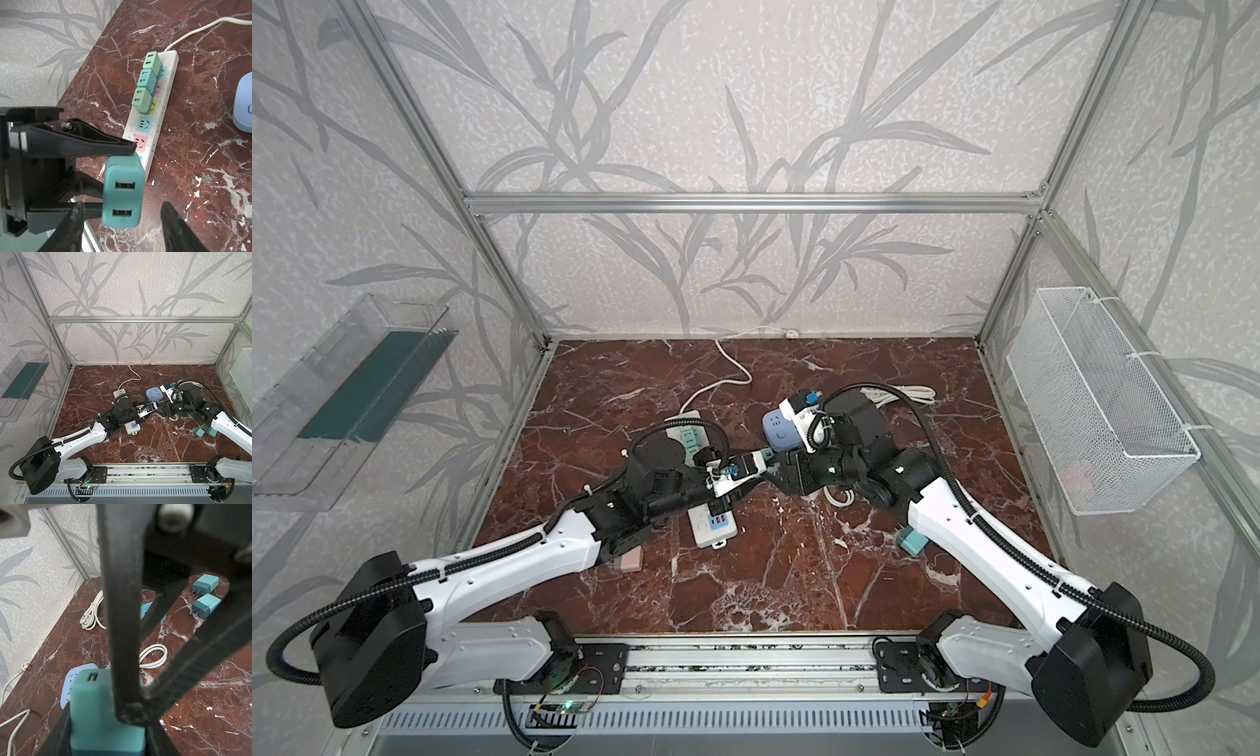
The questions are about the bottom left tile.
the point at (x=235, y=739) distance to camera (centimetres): 21.6
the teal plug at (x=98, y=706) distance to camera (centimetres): 7.1
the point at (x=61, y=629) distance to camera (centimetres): 55.2
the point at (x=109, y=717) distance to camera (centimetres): 7.2
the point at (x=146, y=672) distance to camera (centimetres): 32.0
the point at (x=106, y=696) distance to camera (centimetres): 7.1
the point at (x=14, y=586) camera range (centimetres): 48.7
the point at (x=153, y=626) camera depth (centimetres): 11.1
